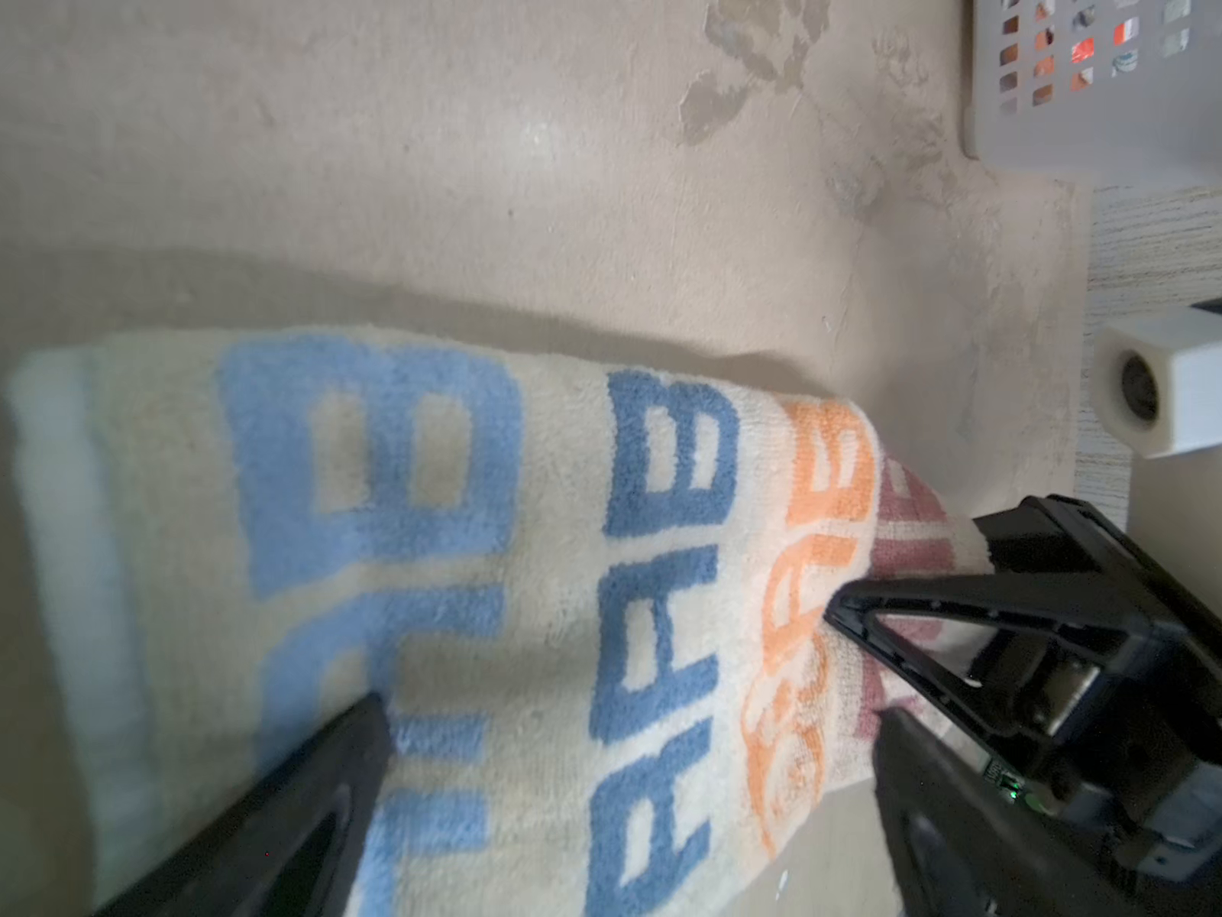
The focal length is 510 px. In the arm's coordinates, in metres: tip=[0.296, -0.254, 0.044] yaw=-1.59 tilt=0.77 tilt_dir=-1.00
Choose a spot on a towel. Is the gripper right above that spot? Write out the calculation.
Towel: pixel (554, 549)
Spot straight below the gripper: (559, 690)
Error right in the image ≈ -0.002 m
Error up in the image ≈ 0.030 m
Image right, in the arm's axes = (cos(yaw), sin(yaw)) = (cos(-1.59), sin(-1.59)) = (-0.019, -1.000)
Image up, in the arm's axes = (-sin(yaw), cos(yaw)) = (1.000, -0.019)
Move = error right · image right + error up · image up = -0.002 · (-0.019, -1.000) + 0.030 · (1.000, -0.019) = (0.030, 0.001) m
Goal = tip + move = (0.296, -0.254) + (0.030, 0.001) = (0.326, -0.253) m
Distance to move = √(0.030² + 0.001²) = 0.030 m
Lined up (within 0.02 m)? 0.030 ≥ 0.02, so no
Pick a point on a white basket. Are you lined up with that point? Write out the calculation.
White basket: pixel (1175, 109)
Spot straight below the gripper: (559, 690)
Error right in the image ≈ 0.235 m
Error up in the image ≈ 0.162 m
Image right, in the arm's axes = (cos(yaw), sin(yaw)) = (cos(-1.59), sin(-1.59)) = (-0.019, -1.000)
Image up, in the arm's axes = (-sin(yaw), cos(yaw)) = (1.000, -0.019)
Move = error right · image right + error up · image up = 0.235 · (-0.019, -1.000) + 0.162 · (1.000, -0.019) = (0.158, -0.238) m
Goal = tip + move = (0.296, -0.254) + (0.158, -0.238) = (0.454, -0.492) m
Distance to move = √(0.158² + (-0.238)²) = 0.286 m
Lined up (within 0.02 m)? 0.286 ≥ 0.02, so no
